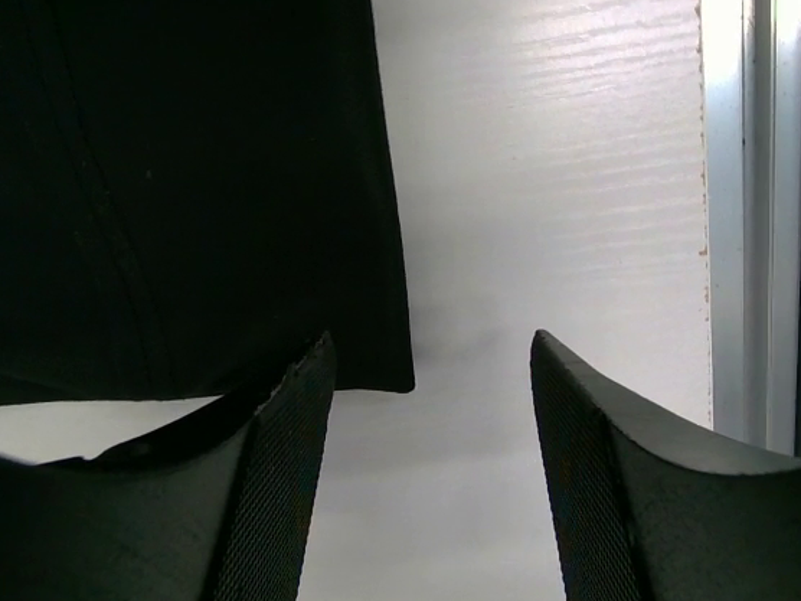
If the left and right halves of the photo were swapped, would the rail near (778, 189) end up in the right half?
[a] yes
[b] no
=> b
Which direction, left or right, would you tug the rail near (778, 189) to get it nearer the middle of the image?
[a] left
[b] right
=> a
